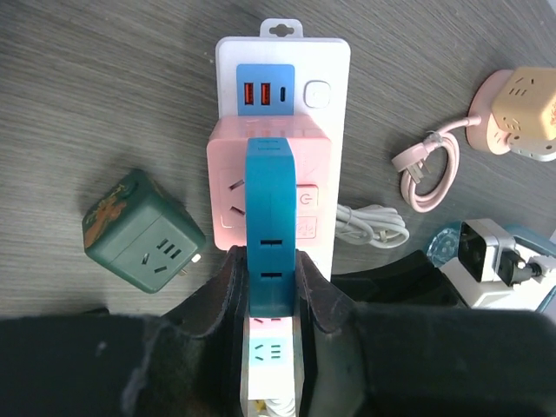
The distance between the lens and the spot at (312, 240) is 18.2cm.
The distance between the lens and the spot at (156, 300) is 30.4cm.
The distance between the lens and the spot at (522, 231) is 44.3cm.
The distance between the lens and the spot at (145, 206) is 20.8cm.
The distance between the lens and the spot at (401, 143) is 38.0cm.
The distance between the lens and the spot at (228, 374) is 8.2cm.
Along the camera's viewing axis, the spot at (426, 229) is 47.5cm out.
